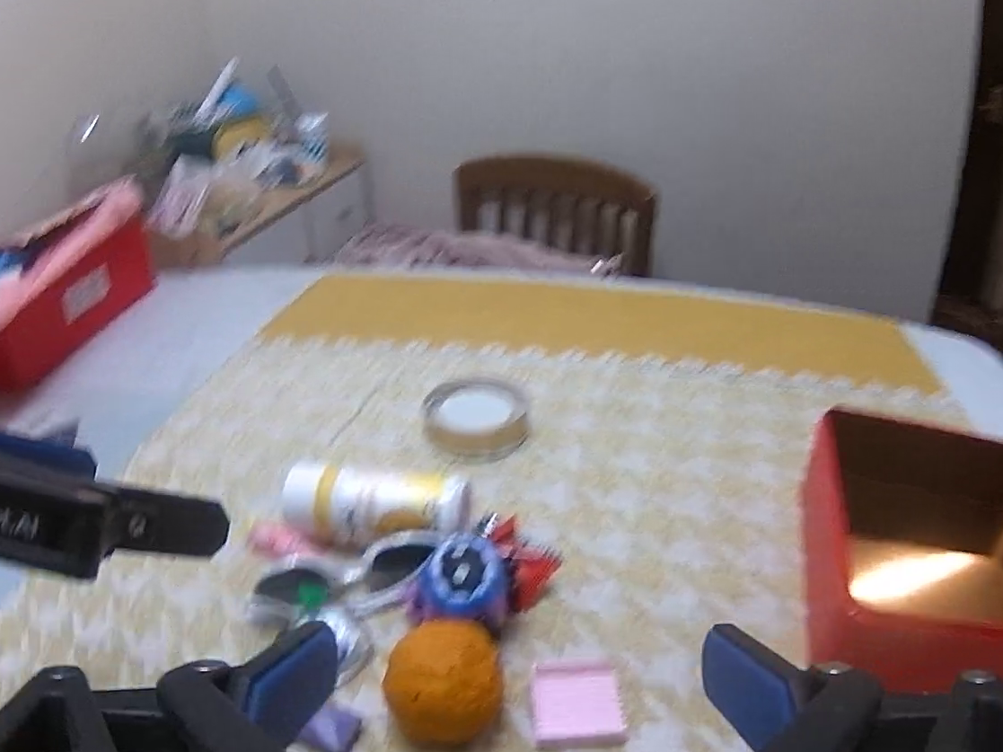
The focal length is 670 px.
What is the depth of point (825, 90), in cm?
107.3
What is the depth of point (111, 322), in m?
0.699
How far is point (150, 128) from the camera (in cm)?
94.6
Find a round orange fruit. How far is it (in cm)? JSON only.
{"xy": [445, 679], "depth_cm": 26.1}
